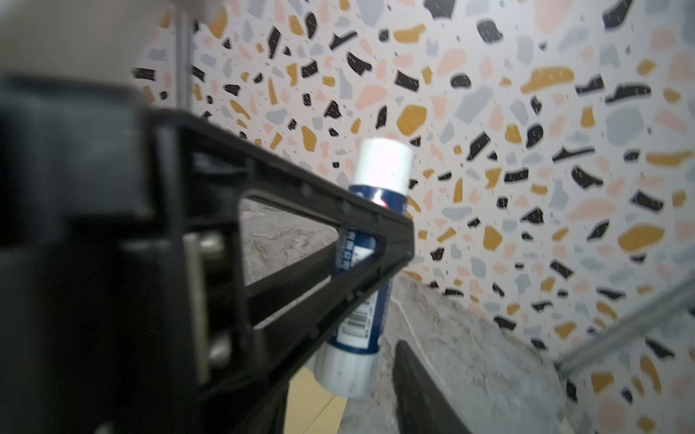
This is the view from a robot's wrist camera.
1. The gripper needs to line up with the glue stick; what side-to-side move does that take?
Right: 0.3 centimeters.
